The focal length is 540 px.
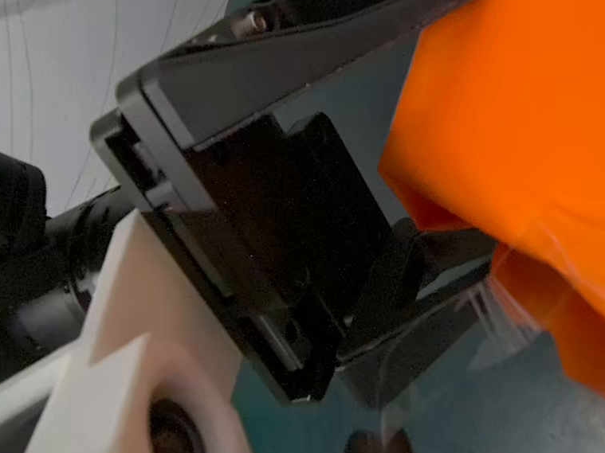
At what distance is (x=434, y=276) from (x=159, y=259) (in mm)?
80

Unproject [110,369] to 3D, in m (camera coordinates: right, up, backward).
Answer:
(-0.032, -0.022, -0.102)

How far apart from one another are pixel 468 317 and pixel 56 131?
59.3 centimetres

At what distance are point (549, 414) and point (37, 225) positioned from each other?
18.6 cm

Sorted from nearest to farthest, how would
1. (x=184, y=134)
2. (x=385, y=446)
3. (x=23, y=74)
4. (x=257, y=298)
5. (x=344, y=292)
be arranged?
(x=385, y=446)
(x=184, y=134)
(x=257, y=298)
(x=344, y=292)
(x=23, y=74)

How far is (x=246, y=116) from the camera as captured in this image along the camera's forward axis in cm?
13.1

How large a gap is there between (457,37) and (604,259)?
6.7 centimetres

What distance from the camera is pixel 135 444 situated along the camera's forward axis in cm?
9.0

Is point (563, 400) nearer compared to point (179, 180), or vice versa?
point (179, 180)

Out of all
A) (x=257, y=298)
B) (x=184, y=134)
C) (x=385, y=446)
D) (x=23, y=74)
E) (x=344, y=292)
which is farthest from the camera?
(x=23, y=74)

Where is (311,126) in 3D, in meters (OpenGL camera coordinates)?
(0.005, 0.033, -0.185)

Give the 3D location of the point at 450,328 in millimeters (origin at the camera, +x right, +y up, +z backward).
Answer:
(42, -26, -148)

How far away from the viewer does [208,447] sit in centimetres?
11.0

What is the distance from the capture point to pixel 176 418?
106mm

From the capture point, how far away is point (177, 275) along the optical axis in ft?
0.516

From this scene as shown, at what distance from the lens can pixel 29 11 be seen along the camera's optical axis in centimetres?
56.9

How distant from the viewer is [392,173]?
0.144 metres

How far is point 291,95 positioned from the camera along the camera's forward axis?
128 millimetres

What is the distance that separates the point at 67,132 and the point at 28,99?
5.0 cm

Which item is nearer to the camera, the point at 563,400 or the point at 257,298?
the point at 257,298

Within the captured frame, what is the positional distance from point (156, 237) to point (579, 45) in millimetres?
117

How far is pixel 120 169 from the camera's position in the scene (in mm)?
150

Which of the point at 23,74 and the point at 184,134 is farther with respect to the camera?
the point at 23,74
